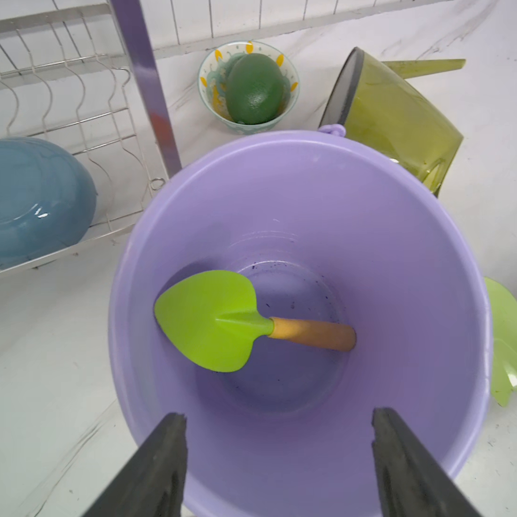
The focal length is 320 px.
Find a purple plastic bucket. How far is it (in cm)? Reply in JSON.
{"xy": [413, 254], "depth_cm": 21.7}
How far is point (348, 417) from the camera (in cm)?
25.4
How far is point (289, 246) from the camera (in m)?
0.320
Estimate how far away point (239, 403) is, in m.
0.290
